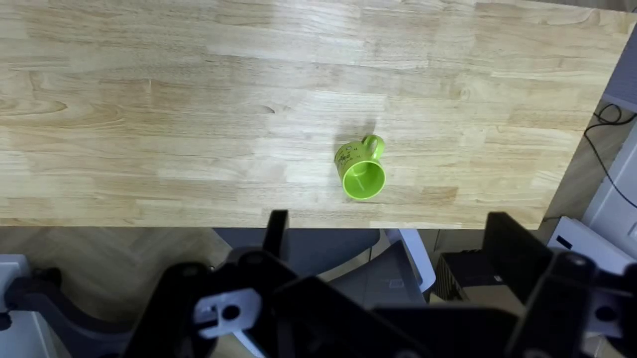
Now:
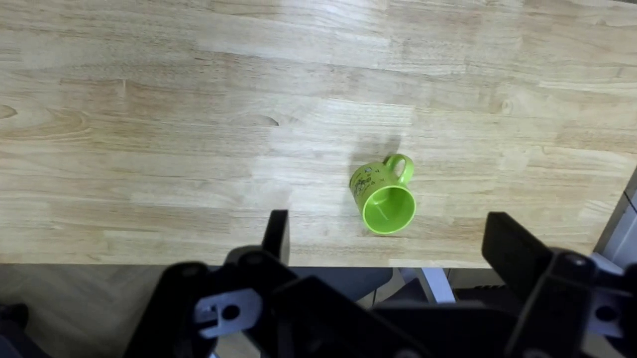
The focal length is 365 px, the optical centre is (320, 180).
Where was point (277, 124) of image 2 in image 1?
[274, 112]
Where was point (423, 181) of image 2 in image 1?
[396, 157]
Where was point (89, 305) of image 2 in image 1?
[114, 268]
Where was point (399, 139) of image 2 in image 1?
[375, 122]
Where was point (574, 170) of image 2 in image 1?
[525, 146]
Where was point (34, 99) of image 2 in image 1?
[80, 96]
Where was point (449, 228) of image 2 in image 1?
[420, 196]
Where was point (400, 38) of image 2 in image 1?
[372, 40]
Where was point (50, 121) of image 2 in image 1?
[92, 113]
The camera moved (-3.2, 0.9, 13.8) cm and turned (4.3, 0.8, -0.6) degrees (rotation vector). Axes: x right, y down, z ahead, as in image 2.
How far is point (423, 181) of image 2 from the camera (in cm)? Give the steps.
In image 1: (396, 157)
Lens distortion: small
Without the rotation = (396, 157) rotated by (-4.3, -0.8, 0.6) degrees = (391, 185)
Shift in x = 391 - 423 = -32 px
Pixels from centre = 391 - 320 = 71 px
Depth = (focal length × move right - pixels from centre × move ahead) / shift = (365 × (-3.2) - 71 × 13.8) / (-32) = (-1168 - 979.8) / (-32) = -2147.8 / (-32) = 67.1 cm
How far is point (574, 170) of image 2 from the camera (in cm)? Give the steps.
In image 1: (525, 146)
Lens distortion: small
Without the rotation = (525, 146) rotated by (-4.3, -0.8, 0.6) degrees = (518, 176)
Shift in x = 518 - 574 = -56 px
Pixels from centre = 518 - 320 = 198 px
Depth = (focal length × move right - pixels from centre × move ahead) / shift = (365 × (-3.2) - 198 × 13.8) / (-56) = (-1168 - 2732.4) / (-56) = -3900.4 / (-56) = 69.7 cm
